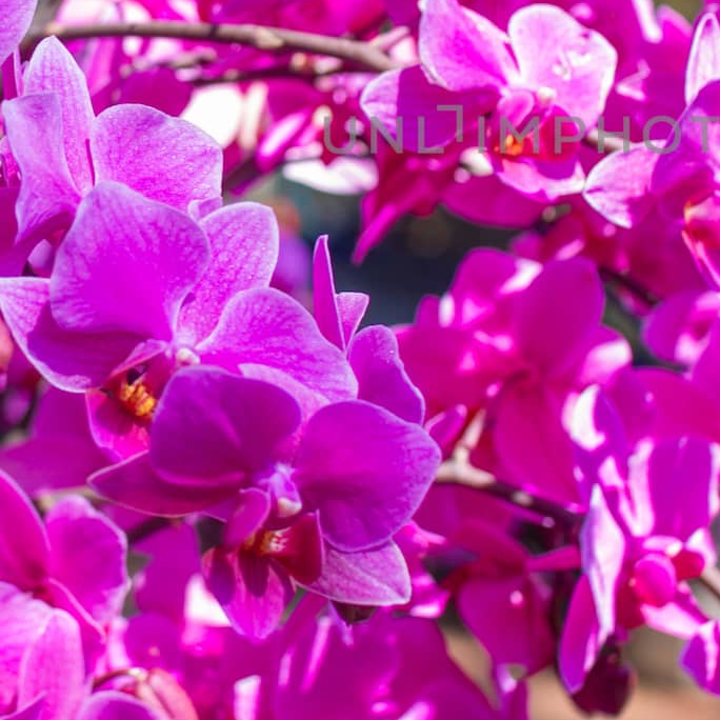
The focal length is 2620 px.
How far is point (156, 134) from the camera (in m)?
0.60
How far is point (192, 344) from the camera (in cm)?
59.9
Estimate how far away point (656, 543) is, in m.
0.71
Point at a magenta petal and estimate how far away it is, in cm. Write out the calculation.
Location: (125, 264)
Opposite edges: (59, 322), (182, 214)
Span in the image = √((182 - 59)² + (322 - 214)²) = 164 px
Real span ≈ 3.6 cm
Distance = focal length · real span / span in the image = 2620 · 3.6 / 164 = 57.5 cm
